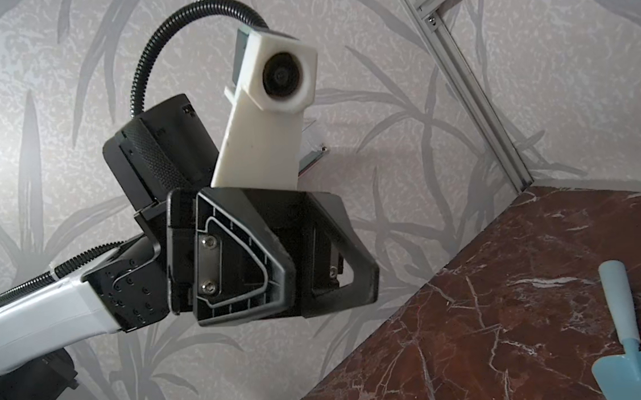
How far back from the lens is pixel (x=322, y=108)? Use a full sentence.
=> Pixel (x=322, y=108) sits 776mm from the camera.
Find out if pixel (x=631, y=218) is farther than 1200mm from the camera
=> No
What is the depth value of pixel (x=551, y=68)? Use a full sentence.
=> In camera coordinates, pixel (x=551, y=68) has a depth of 644mm.
